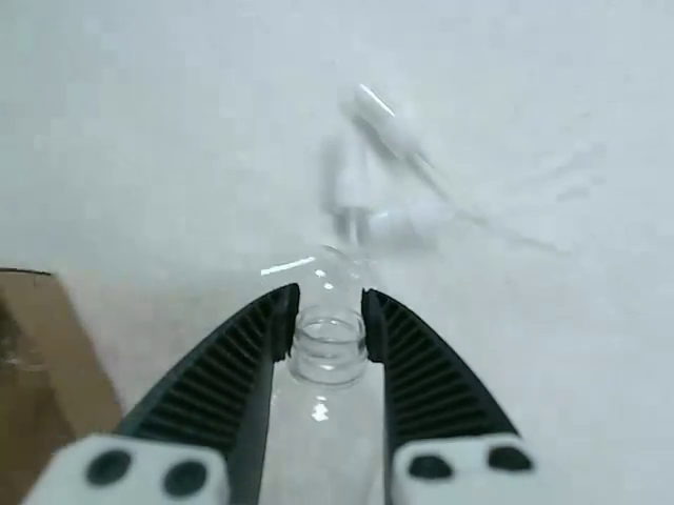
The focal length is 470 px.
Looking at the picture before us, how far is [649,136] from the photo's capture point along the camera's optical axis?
0.820 ft

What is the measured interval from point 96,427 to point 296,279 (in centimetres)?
12.8

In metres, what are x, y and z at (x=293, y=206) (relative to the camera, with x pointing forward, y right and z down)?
(0.253, -0.027, -0.025)

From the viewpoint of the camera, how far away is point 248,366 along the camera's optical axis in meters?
0.107

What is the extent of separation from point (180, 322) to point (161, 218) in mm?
58

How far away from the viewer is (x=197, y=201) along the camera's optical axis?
10.13 inches

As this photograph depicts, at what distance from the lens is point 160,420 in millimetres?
87

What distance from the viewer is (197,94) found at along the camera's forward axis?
25.7 centimetres

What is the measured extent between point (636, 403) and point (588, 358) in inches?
1.35

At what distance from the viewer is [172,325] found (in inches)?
10.10

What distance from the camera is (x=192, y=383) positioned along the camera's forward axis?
9.7 centimetres

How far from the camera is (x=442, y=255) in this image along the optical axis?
0.247m

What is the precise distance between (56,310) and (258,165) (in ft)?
0.445

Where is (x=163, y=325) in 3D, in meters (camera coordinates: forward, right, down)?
(0.257, -0.097, 0.039)

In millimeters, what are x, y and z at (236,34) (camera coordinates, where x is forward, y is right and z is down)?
(259, -59, -119)

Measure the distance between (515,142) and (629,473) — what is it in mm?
178

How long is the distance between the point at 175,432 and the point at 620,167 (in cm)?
25.0

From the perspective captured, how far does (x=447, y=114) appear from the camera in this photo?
24.8 cm
